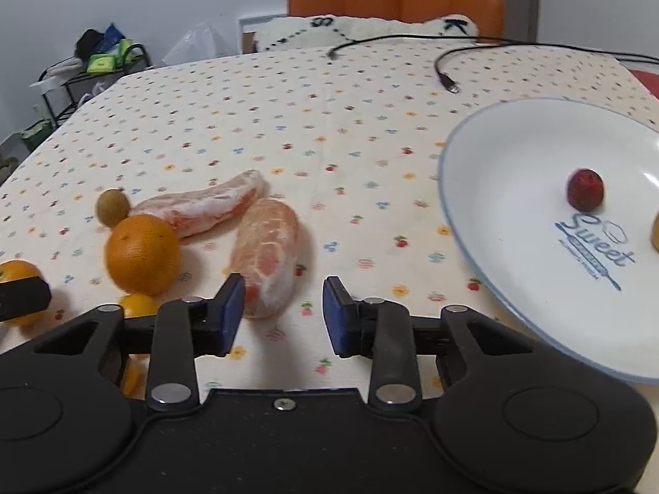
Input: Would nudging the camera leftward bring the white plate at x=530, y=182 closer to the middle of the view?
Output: No.
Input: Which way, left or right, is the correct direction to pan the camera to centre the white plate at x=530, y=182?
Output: Right.
